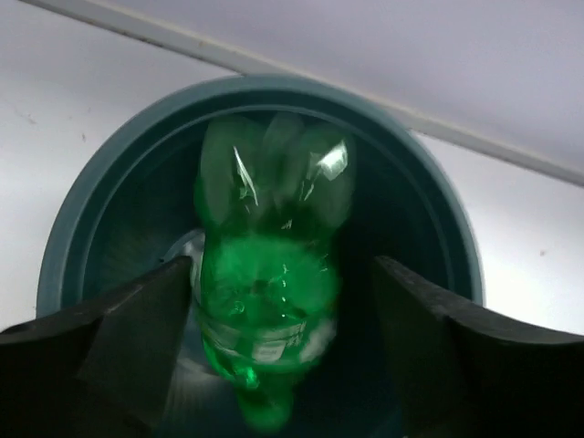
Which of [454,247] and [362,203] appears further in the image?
[362,203]

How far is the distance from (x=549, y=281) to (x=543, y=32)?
14.84 inches

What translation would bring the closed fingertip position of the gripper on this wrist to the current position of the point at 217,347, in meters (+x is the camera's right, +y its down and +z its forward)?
(-0.033, 0.046, 0.032)

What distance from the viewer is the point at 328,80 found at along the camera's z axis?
0.508m

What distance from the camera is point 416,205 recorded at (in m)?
0.229

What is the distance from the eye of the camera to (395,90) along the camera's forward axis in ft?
1.675

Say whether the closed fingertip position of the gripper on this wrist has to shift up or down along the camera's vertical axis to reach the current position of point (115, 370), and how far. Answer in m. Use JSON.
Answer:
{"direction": "down", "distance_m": 0.020}

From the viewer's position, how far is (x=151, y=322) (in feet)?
0.362

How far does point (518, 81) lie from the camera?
0.460 metres

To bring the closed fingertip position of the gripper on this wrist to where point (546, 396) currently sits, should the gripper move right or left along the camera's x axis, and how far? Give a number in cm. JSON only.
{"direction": "right", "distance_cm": 4.3}

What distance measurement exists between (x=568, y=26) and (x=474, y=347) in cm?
46.1

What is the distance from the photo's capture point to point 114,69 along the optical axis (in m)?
0.413

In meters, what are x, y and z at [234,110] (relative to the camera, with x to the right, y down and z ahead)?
(-0.033, -0.062, 0.197)

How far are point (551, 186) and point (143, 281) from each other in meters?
0.706

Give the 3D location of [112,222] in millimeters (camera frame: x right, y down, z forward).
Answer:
(-92, -1, 180)

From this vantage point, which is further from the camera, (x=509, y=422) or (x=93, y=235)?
(x=93, y=235)

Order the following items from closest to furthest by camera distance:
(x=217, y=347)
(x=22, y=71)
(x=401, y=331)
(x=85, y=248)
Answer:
1. (x=401, y=331)
2. (x=85, y=248)
3. (x=217, y=347)
4. (x=22, y=71)

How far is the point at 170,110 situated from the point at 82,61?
1.054 ft

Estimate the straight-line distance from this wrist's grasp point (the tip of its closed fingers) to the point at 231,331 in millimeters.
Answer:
54

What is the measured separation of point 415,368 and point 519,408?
0.043 metres

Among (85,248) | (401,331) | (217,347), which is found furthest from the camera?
(217,347)

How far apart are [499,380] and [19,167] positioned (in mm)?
447

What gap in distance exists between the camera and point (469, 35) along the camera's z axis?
0.401 m

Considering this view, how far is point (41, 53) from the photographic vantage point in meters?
0.391

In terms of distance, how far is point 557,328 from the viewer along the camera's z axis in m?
0.552

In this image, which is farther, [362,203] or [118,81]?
[118,81]

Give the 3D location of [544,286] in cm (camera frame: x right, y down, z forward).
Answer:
(39.6, 10.0, 55.9)
